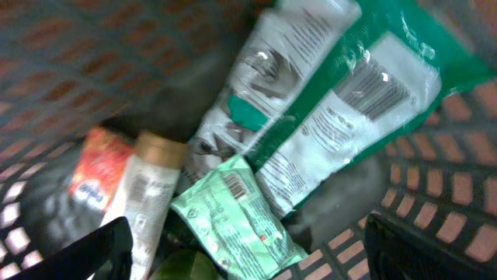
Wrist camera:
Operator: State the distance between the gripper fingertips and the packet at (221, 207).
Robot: around 14.9 centimeters
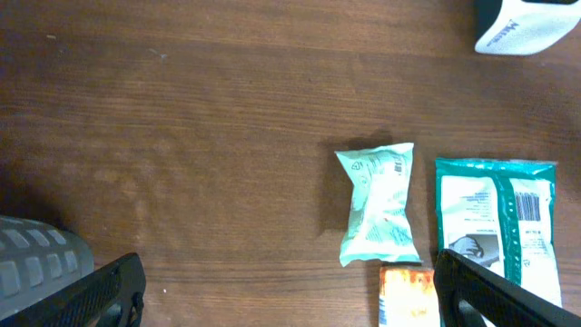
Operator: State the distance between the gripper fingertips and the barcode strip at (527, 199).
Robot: around 34.8 centimeters
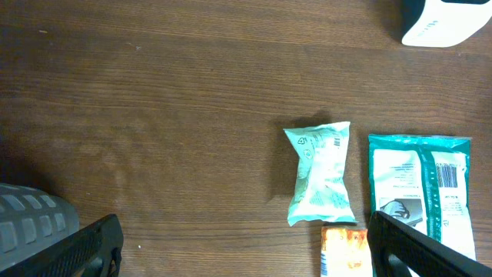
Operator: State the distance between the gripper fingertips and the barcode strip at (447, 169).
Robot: around 34.9 centimeters
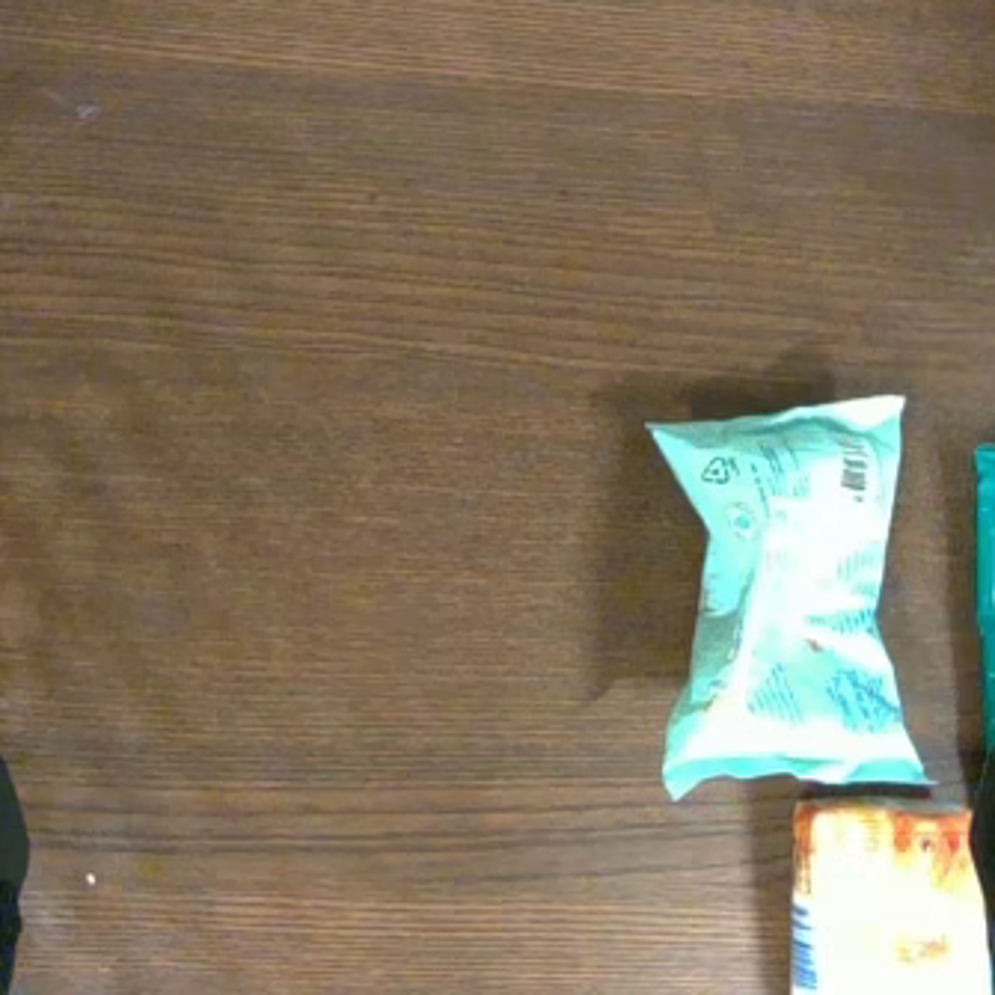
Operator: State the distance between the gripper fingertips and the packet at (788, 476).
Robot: around 21.9 centimeters
